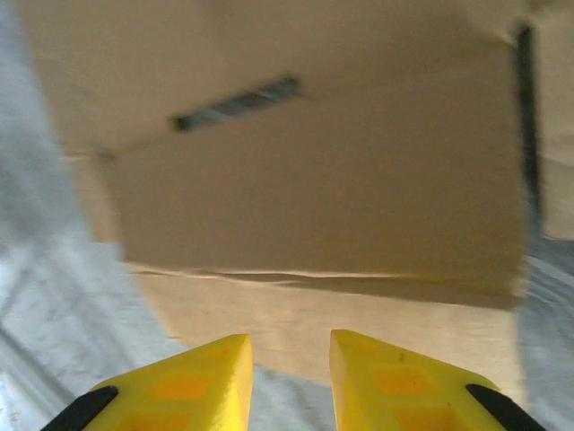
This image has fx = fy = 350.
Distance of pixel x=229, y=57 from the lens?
Pixel x=229, y=57 sits 0.116 meters from the camera.

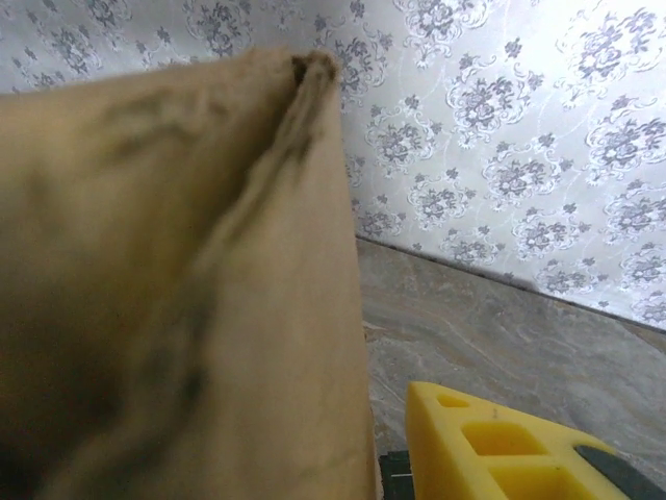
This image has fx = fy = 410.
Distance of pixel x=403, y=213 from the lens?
Pixel x=403, y=213 sits 0.462 meters from the camera.

